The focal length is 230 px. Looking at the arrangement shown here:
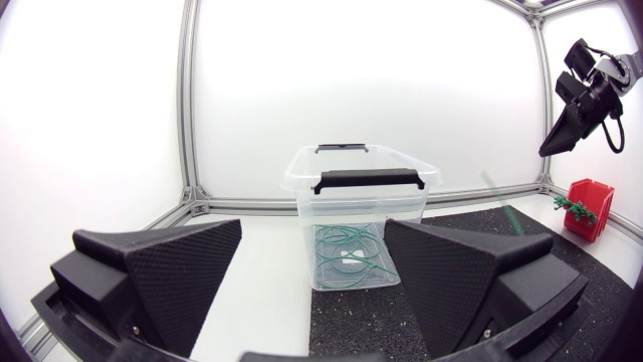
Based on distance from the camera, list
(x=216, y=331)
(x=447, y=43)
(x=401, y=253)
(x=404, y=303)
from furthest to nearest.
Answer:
(x=447, y=43) → (x=404, y=303) → (x=216, y=331) → (x=401, y=253)

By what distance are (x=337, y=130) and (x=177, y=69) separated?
0.504m

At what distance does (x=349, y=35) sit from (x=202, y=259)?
64.6 centimetres

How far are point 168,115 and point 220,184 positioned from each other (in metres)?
0.260

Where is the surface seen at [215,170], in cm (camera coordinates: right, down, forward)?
(-29.1, 2.0, 64.2)

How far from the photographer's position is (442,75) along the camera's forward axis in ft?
1.864

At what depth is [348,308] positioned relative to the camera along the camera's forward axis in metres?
0.253

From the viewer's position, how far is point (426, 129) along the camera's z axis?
0.600 metres

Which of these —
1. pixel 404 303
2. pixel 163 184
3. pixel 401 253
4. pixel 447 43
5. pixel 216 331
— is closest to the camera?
pixel 401 253

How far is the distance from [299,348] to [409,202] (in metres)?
0.214

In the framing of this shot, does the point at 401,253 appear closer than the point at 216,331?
Yes

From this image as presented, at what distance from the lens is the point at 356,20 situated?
0.552m

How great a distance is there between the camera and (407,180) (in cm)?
22.7

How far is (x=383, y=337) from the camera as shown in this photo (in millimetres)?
196

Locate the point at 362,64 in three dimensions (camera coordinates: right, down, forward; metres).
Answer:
(0.138, -0.272, 0.576)

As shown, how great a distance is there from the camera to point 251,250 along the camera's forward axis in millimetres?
422

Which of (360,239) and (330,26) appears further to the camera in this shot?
(330,26)

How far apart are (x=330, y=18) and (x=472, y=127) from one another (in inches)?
21.67

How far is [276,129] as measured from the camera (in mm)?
615

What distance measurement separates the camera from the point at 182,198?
23.20 inches

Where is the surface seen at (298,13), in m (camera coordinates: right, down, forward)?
(-0.038, -0.432, 0.553)

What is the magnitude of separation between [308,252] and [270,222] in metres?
0.308

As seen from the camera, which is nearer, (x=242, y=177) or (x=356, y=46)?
(x=356, y=46)
